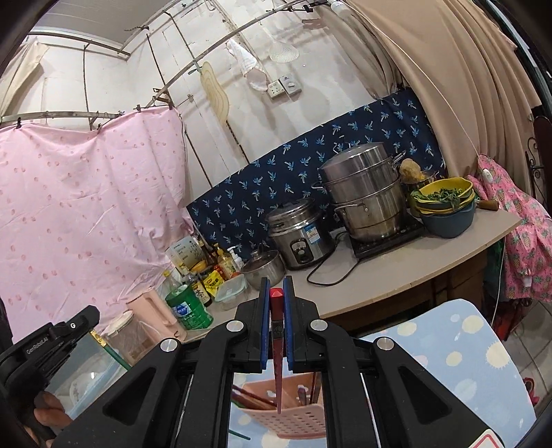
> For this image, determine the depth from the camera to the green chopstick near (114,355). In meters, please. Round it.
roughly 0.38 meters
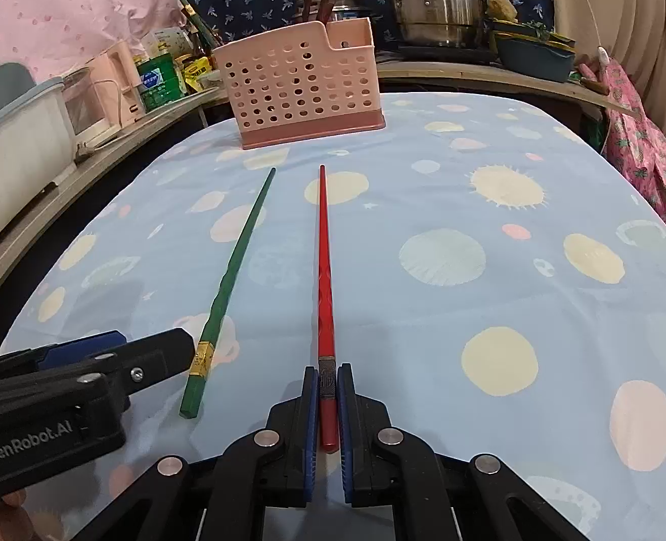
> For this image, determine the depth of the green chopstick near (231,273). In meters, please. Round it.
roughly 0.19 meters
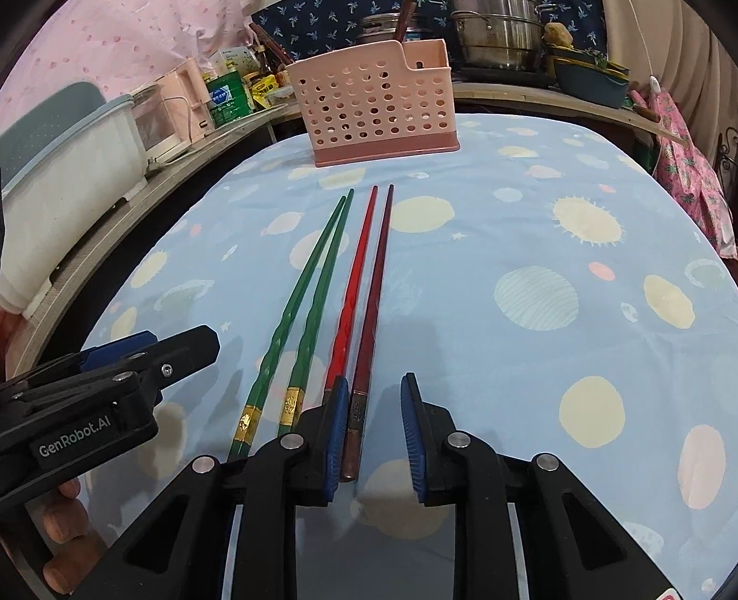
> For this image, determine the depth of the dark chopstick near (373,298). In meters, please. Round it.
roughly 0.17 meters
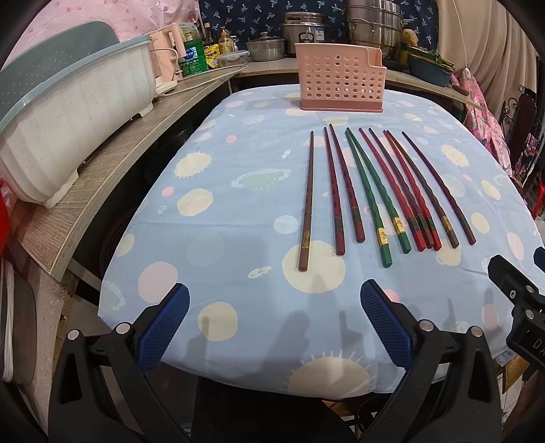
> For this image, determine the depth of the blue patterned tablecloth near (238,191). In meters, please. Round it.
roughly 0.25 meters
